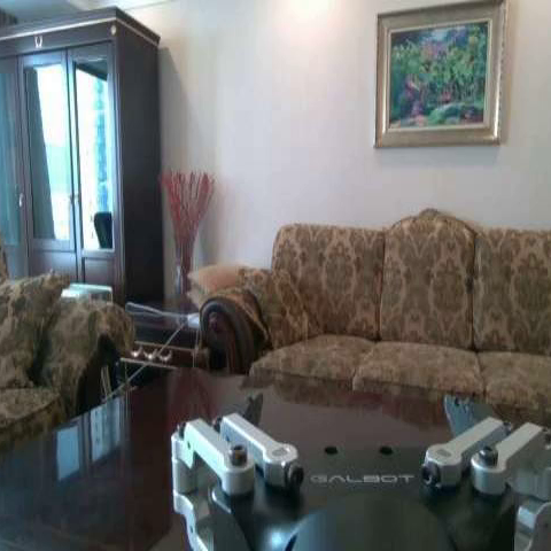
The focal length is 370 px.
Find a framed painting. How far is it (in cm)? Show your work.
Pixel: (440, 54)
Edge pixels: (378, 73), (502, 73)
Size in pixels = 502 - 378 = 124 px
Physical size ≈ 78.0 cm
Depth = focal length * physical size / size in pixels = 370 * 78.0 / 124 = 232.7 cm
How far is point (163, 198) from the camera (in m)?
3.16
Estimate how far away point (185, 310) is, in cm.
242.8
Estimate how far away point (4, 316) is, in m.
1.49
